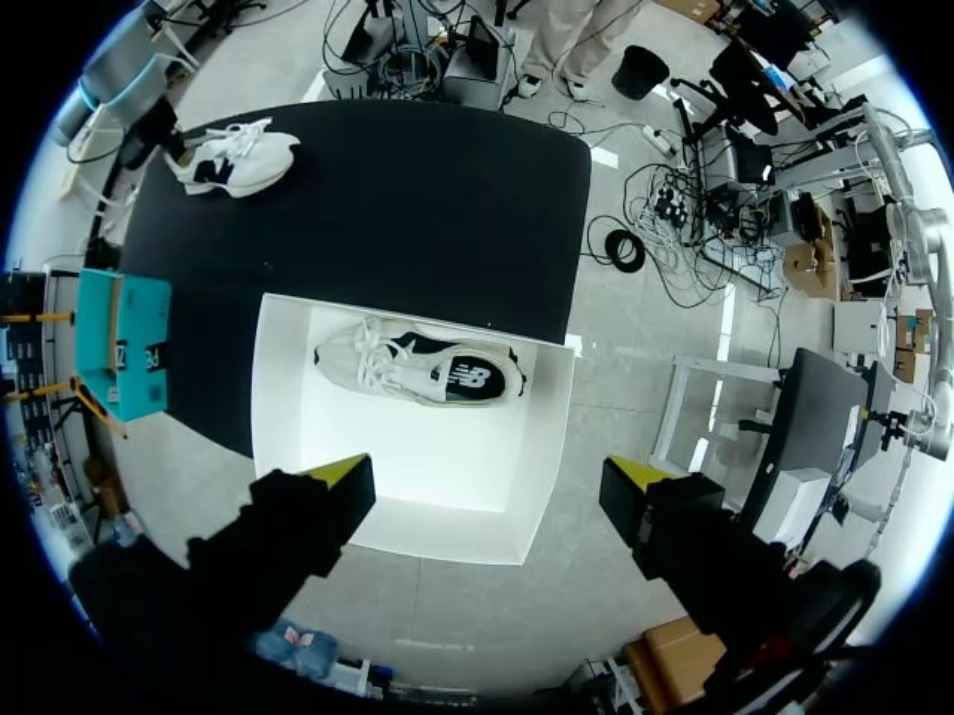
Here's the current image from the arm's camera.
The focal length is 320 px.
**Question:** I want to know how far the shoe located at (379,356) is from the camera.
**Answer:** roughly 38.3 cm

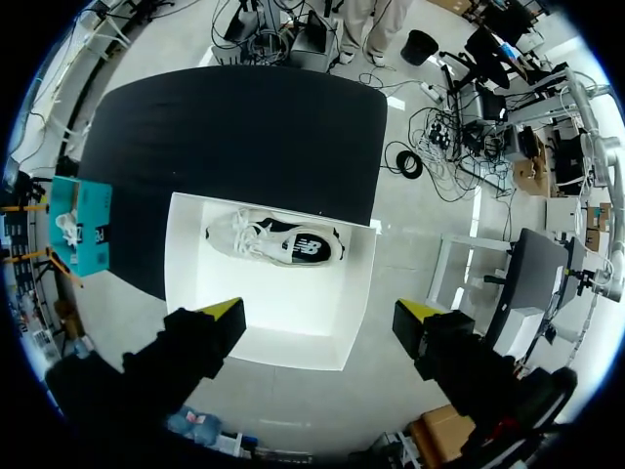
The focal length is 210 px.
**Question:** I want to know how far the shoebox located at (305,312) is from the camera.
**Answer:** roughly 48.1 cm

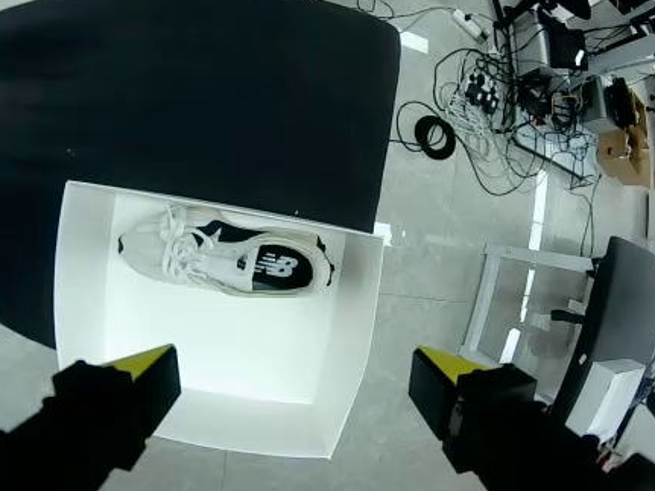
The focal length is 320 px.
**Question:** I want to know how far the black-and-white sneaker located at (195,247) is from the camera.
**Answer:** roughly 38.4 cm

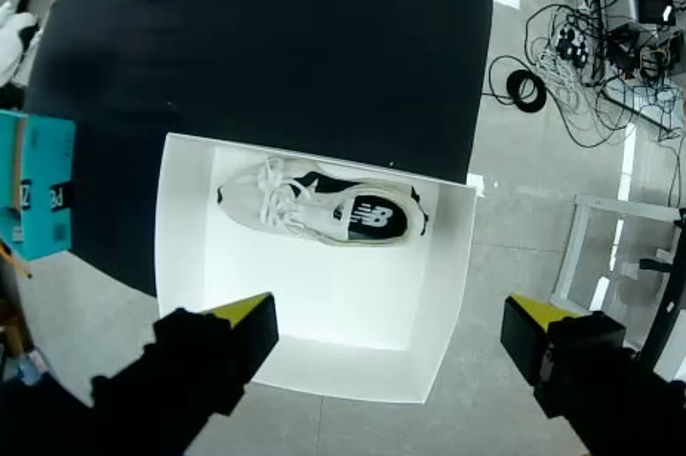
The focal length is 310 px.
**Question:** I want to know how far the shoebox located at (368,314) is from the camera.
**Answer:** roughly 48.1 cm

